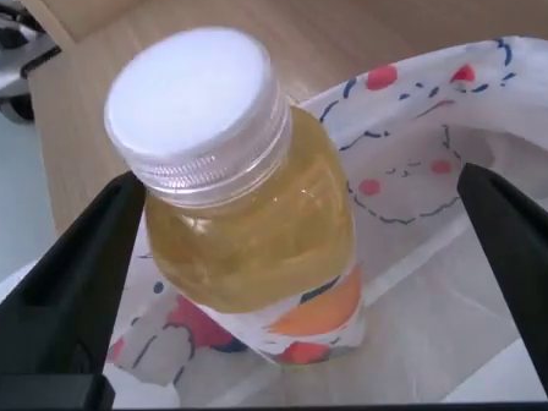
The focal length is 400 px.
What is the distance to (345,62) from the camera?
0.334m

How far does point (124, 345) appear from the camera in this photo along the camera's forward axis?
0.228 metres

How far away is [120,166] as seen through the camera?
1.128 ft

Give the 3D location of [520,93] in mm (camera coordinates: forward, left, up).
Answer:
(169, -104, 47)

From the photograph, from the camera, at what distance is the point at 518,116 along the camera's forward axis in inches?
6.95

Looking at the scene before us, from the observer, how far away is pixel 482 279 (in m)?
0.211

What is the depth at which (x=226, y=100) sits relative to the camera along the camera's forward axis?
0.075m

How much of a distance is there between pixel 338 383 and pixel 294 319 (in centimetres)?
9.6

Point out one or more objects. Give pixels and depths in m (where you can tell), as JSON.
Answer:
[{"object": "bag", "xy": [515, 116], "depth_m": 0.177}, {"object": "bottle", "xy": [245, 214]}]

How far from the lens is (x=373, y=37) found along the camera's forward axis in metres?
0.341

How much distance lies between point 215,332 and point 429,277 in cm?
12.5

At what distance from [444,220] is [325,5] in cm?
25.8

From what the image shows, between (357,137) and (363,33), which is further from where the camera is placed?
(363,33)

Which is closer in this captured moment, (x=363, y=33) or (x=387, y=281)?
(x=387, y=281)

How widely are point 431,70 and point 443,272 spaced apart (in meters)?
0.110

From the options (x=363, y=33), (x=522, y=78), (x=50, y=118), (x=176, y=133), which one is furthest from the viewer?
(x=50, y=118)

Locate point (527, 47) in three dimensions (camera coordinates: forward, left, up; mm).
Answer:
(164, -105, 65)

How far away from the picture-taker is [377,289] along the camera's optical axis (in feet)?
0.740
